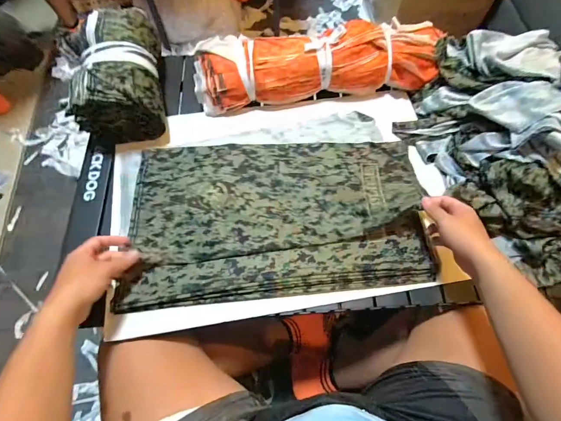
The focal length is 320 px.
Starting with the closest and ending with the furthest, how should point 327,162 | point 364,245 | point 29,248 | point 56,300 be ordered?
point 56,300
point 364,245
point 327,162
point 29,248

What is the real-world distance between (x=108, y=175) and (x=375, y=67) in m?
0.568

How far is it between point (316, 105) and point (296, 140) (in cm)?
10.1

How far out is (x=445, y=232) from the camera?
18.02 inches

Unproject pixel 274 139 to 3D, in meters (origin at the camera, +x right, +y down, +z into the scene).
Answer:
(-0.012, -0.144, 0.655)

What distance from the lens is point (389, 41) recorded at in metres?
0.654

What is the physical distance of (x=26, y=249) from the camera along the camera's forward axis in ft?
3.405

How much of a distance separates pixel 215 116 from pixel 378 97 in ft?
1.168

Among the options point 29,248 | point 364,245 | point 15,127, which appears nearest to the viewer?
point 364,245

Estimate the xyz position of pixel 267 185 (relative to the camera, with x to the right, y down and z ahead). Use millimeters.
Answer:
(-23, -45, 598)

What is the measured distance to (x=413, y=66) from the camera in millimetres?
655

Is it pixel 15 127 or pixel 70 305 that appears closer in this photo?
pixel 70 305

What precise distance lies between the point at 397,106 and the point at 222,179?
16.23 inches

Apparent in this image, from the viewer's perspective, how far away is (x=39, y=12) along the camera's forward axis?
156.7 centimetres

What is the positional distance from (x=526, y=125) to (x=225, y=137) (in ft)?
1.733

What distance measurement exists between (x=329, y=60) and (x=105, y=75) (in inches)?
16.05

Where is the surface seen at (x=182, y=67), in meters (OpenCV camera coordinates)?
(-0.225, -0.331, 0.761)

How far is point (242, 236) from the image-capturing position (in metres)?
0.553

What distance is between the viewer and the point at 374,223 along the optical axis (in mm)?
540

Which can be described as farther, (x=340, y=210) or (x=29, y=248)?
(x=29, y=248)

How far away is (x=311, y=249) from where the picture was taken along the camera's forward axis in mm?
552

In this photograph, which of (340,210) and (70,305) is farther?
(340,210)

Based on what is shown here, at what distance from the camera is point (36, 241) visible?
3.428ft
